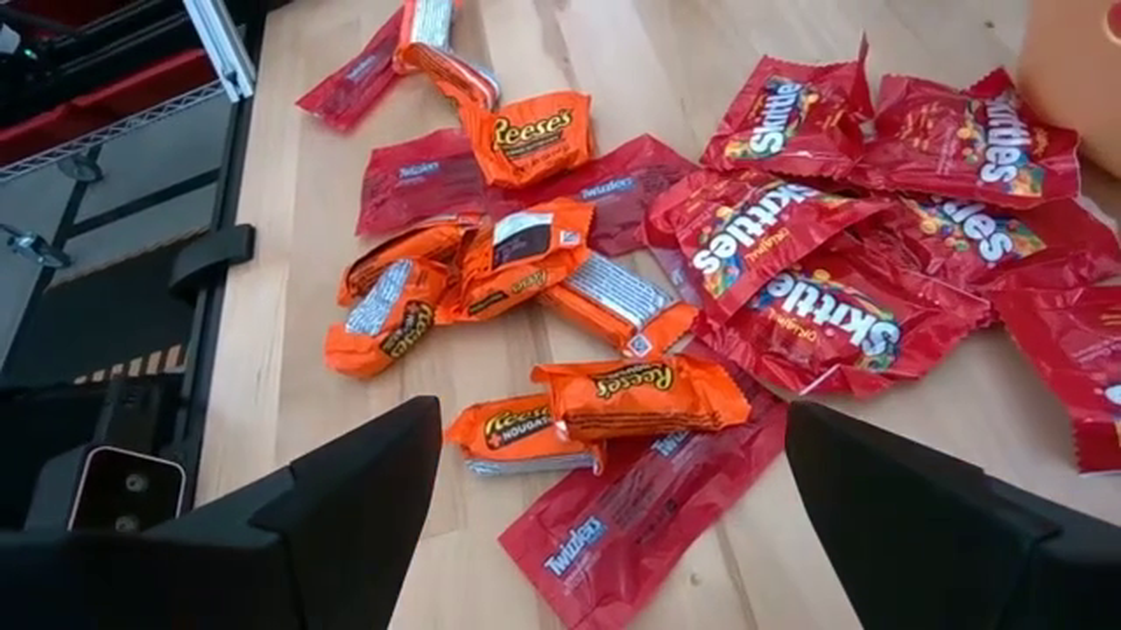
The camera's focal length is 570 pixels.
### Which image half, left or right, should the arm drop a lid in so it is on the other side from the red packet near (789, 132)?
Left

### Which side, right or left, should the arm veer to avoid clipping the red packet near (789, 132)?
Left

